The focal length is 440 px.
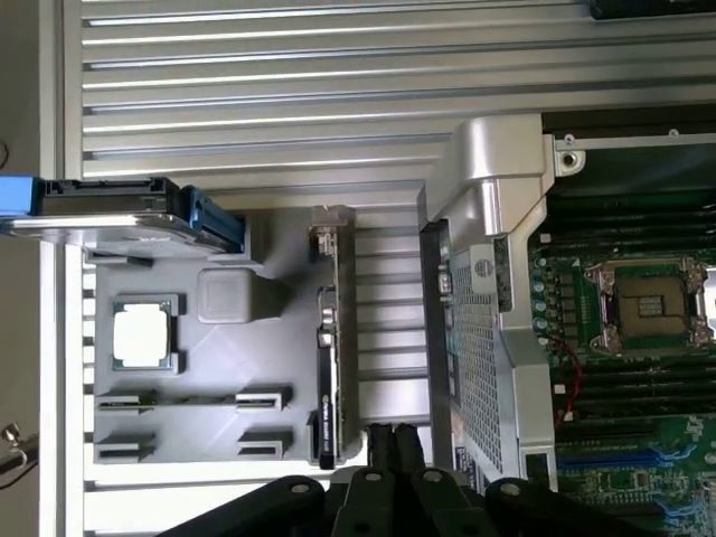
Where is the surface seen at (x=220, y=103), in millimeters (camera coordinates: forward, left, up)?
(386, 120, 150)

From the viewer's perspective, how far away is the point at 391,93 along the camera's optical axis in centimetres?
38.6

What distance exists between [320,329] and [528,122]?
0.583ft

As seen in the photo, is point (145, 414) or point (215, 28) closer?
point (145, 414)

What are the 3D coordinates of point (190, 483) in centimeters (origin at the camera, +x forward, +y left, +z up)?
(36.5, 13.9, -17.6)

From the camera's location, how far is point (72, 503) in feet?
1.193

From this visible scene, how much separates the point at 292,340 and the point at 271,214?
108 millimetres

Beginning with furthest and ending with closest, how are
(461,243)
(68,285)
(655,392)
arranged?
(68,285), (655,392), (461,243)

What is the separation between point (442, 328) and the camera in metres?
0.353

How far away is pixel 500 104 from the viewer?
0.385 meters

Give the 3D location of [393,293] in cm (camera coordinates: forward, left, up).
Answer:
(37.4, -3.1, -1.7)

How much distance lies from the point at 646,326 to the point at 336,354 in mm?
252

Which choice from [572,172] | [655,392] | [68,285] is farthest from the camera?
[68,285]

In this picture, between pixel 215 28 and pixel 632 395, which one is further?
pixel 215 28

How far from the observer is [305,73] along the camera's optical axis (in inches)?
15.26

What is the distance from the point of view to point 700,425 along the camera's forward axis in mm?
343

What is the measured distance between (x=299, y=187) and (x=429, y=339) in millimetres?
169

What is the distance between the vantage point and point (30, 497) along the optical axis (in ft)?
1.622

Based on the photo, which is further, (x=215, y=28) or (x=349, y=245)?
(x=215, y=28)

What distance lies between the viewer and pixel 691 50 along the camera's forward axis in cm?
38.8

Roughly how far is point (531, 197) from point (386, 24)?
10.61 inches

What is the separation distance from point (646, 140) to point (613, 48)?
0.247 metres

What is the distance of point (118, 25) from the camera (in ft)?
1.293
